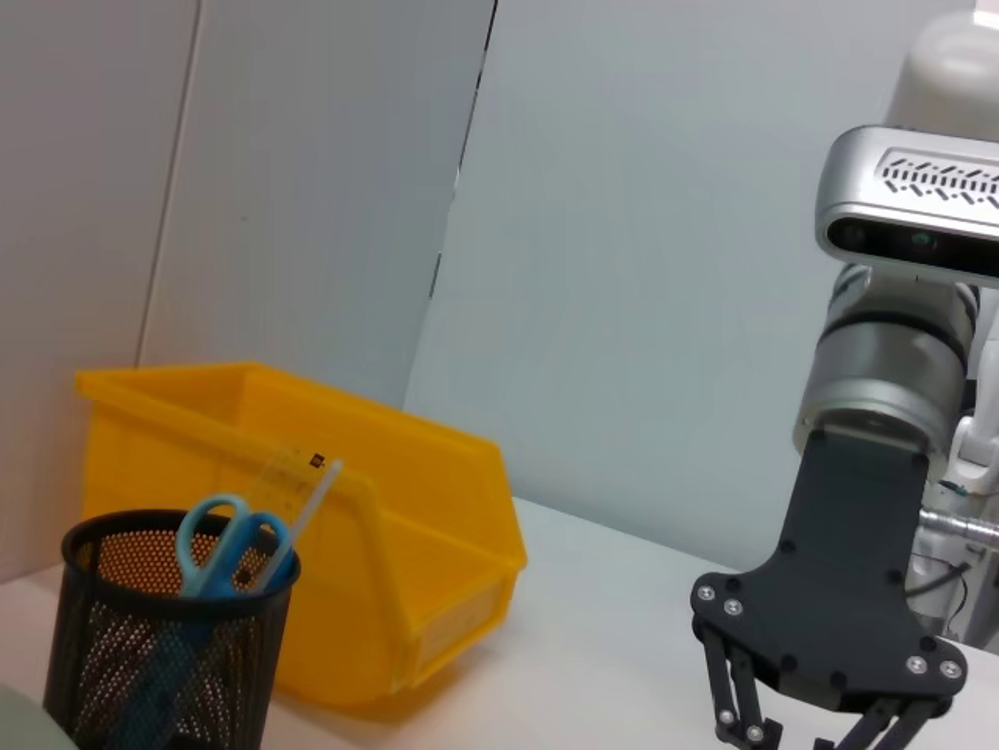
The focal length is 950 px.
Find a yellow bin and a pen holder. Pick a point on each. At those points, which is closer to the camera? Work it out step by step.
Yellow bin: at (411, 547), depth ~ 56.2 cm
Pen holder: at (153, 671), depth ~ 32.0 cm
Comparison: 32.0 < 56.2
Closer: pen holder
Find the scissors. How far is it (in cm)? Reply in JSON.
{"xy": [206, 582], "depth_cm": 36.2}
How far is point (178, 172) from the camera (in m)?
0.55
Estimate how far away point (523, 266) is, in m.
0.90
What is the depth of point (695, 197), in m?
0.84
